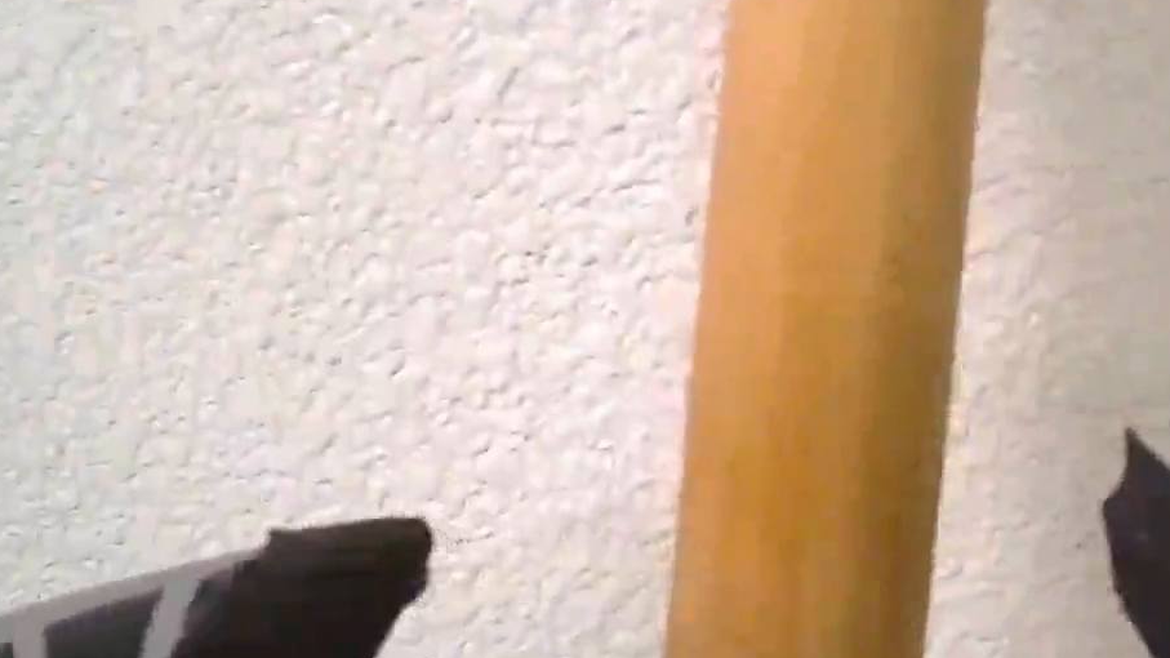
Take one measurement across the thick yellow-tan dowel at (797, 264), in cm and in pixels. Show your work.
Real size ≈ 2.9 cm
Opposite edges: (700, 255), (961, 281)
Apparent size = √((961 − 700)² + (281 − 255)²) = 262 px
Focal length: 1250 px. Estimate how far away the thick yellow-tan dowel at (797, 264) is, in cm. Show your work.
Distance = focal length × real size ÷ apparent size = 1250 × 2.9 ÷ 262 = 13.8 cm
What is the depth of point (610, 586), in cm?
21.6
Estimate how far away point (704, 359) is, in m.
0.14
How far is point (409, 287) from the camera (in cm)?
21.0
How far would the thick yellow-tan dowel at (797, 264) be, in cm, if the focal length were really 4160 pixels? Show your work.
Distance = focal length × real size ÷ apparent size = 4160 × 2.9 ÷ 262 = 46.0 cm
